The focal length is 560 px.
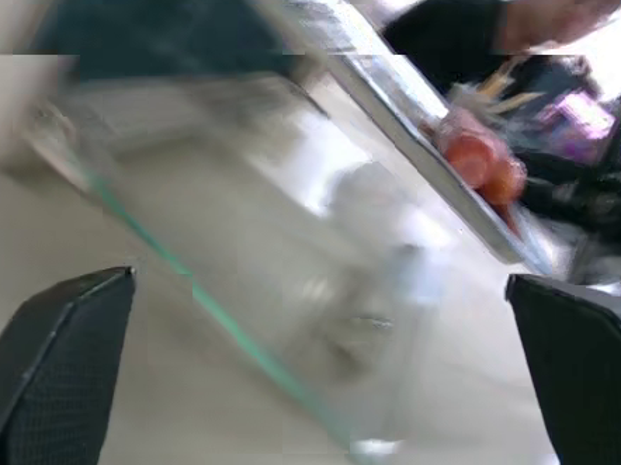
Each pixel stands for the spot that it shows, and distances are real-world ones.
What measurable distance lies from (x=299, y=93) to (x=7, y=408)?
0.414 metres

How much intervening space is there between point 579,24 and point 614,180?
79.3 centimetres

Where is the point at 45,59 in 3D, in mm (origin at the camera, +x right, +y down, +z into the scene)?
(-79, -51, 161)

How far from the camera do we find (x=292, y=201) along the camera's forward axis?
1.064ft

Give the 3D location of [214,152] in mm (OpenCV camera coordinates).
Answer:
(-52, -43, 298)

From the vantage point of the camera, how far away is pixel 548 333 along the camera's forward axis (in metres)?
0.089

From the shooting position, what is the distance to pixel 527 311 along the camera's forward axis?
0.096 metres

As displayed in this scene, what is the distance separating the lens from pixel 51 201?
193mm

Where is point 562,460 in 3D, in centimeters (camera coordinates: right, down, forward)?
(3.7, 3.4, 8.2)

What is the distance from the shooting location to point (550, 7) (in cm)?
98.1

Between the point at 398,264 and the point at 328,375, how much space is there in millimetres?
138

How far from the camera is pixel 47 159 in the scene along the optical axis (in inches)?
7.57

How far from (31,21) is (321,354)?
172 millimetres

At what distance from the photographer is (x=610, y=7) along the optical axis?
0.977 meters

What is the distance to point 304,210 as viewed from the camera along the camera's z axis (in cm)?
32.7

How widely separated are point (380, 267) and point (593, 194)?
130 millimetres

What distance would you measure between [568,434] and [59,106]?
0.555 ft

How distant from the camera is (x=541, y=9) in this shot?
0.984m
